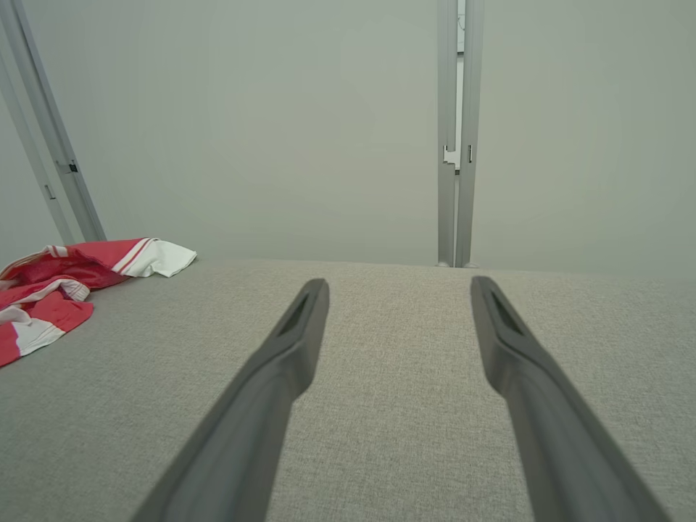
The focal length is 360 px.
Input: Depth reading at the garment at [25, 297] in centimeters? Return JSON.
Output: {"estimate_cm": 47.6}
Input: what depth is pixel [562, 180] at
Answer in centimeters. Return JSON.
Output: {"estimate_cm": 66.1}
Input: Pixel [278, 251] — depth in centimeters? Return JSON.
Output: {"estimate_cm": 94.9}
